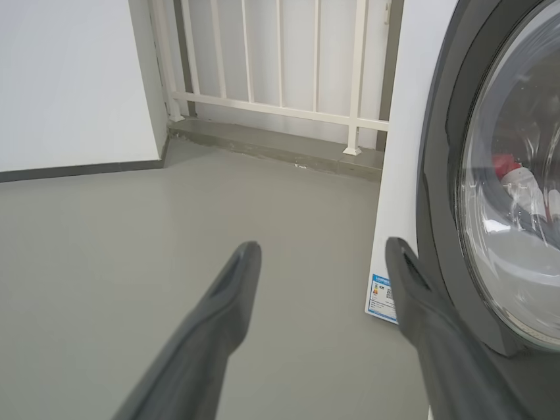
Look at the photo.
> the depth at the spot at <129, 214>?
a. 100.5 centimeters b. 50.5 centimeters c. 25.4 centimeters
a. 100.5 centimeters
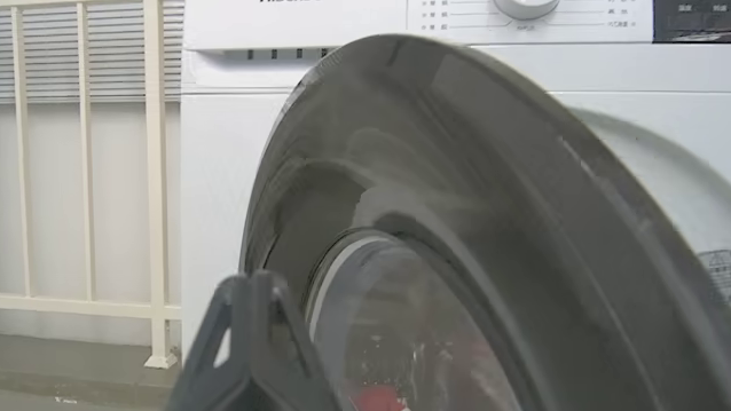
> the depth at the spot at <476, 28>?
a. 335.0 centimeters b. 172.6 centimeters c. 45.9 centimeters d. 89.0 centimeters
c. 45.9 centimeters
